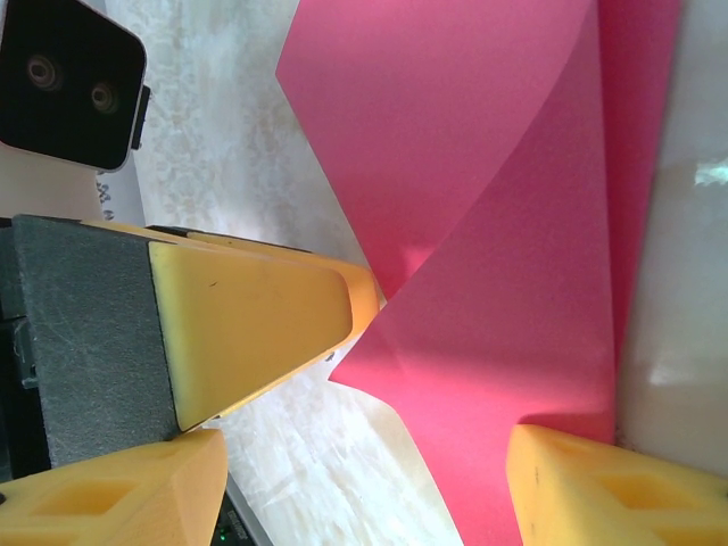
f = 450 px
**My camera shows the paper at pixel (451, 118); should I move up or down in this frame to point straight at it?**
Shift up, then it points at the paper at pixel (451, 118).

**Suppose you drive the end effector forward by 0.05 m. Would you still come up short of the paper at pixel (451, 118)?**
no

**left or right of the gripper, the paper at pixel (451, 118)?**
From what I can see, right.

